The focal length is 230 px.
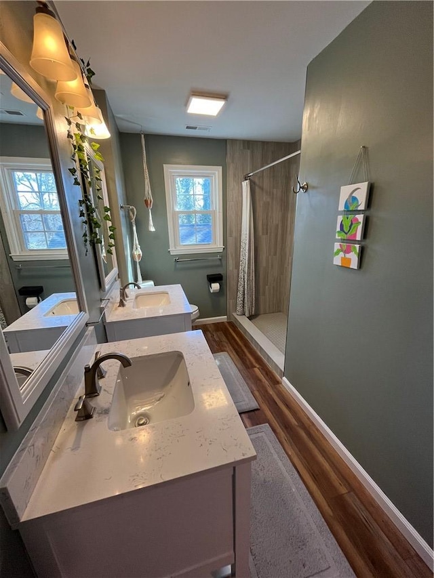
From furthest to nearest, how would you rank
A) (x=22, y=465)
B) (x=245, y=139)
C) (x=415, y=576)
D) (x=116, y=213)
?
(x=245, y=139)
(x=116, y=213)
(x=415, y=576)
(x=22, y=465)

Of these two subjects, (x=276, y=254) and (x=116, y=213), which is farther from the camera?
(x=276, y=254)

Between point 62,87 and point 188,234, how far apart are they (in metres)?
2.29

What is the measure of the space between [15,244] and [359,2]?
189 centimetres

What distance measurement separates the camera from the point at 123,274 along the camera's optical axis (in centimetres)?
236

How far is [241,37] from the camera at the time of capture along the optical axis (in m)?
1.36

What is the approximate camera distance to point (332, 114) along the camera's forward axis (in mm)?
1396

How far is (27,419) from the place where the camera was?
26.1 inches

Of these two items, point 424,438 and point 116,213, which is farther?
point 116,213

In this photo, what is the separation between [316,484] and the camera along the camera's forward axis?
4.52 feet

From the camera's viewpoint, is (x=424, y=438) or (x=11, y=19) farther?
(x=424, y=438)

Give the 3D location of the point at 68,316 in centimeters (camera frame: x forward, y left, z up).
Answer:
(102, 66, -12)

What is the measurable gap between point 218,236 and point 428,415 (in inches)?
111

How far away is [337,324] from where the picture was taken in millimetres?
1484

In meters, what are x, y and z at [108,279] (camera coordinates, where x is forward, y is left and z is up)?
(1.78, 0.84, 0.07)

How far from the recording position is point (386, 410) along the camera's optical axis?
120cm

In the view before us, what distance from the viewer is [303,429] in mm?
1733

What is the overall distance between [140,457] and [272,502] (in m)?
1.05

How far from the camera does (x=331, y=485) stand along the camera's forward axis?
1371 millimetres

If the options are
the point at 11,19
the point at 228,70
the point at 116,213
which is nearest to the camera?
the point at 11,19

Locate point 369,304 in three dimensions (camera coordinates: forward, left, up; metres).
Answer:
(1.25, -0.83, -0.09)

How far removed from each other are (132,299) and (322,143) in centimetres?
188

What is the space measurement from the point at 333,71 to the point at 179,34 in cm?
93
